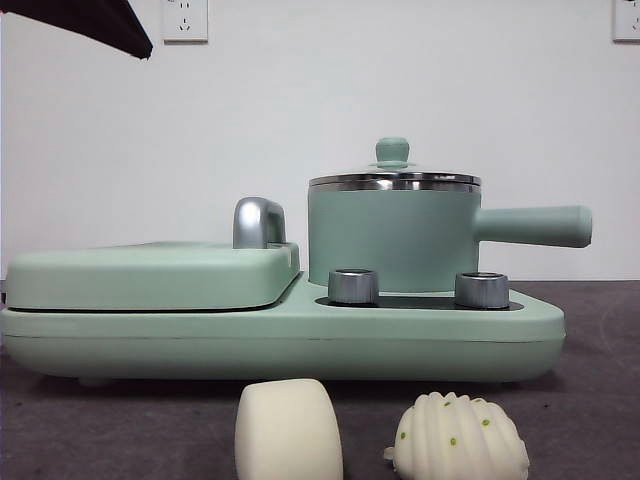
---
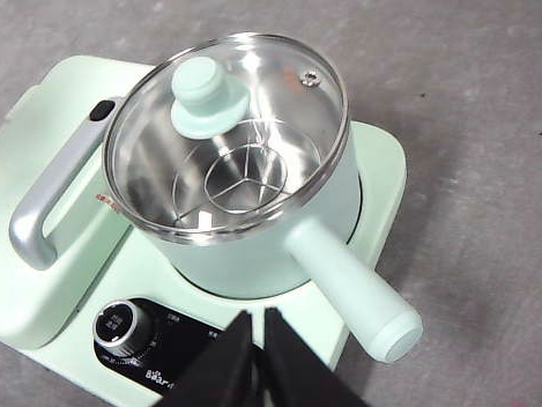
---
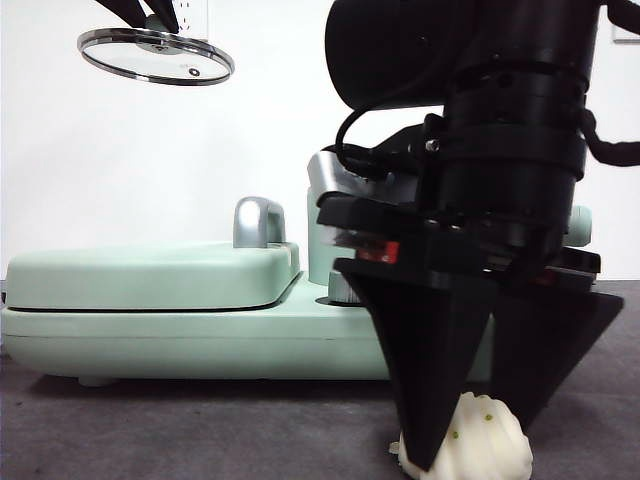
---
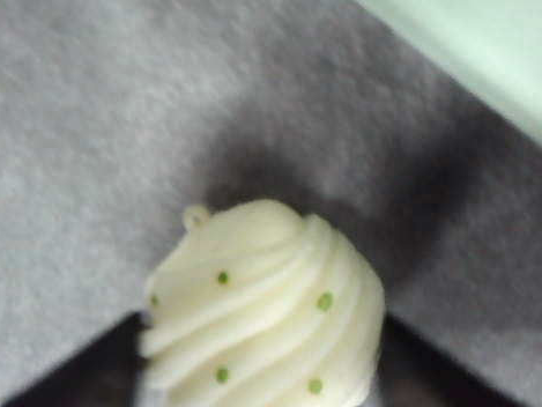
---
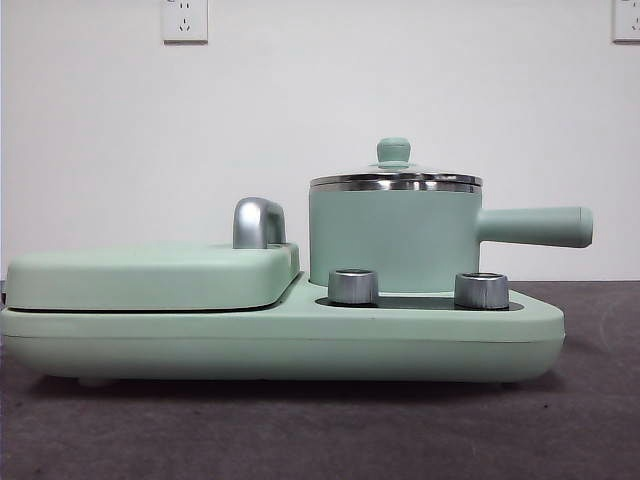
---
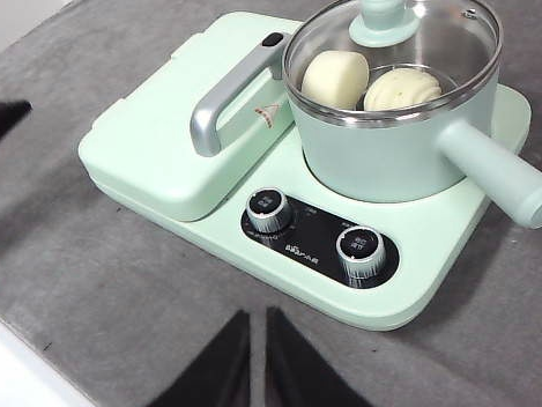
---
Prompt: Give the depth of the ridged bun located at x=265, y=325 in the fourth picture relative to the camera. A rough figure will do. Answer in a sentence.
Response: From the lens, the ridged bun located at x=265, y=325 in the fourth picture is about 10 cm away.

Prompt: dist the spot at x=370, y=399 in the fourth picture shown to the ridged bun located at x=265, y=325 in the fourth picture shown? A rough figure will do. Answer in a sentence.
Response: The segment joining the spot at x=370, y=399 in the fourth picture shown and the ridged bun located at x=265, y=325 in the fourth picture shown has a length of 5 cm.

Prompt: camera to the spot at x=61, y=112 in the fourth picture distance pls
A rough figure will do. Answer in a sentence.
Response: The camera depth at the spot at x=61, y=112 in the fourth picture is 12 cm.

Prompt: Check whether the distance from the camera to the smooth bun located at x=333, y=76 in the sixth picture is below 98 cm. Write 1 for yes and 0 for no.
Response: 1

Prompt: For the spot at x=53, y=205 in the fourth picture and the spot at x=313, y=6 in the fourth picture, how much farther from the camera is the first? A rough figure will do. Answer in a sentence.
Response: Along the depth axis, the spot at x=53, y=205 in the fourth picture lies beyond the spot at x=313, y=6 in the fourth picture by 2 cm.

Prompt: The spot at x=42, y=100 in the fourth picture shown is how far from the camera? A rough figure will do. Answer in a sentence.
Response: The image puts the spot at x=42, y=100 in the fourth picture shown at a depth of 12 cm.

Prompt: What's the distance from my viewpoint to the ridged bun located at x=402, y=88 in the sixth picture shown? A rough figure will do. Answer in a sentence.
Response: From the lens, the ridged bun located at x=402, y=88 in the sixth picture shown is about 39 cm away.

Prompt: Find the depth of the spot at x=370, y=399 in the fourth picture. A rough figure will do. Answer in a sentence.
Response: The spot at x=370, y=399 in the fourth picture is at a depth of 13 cm.

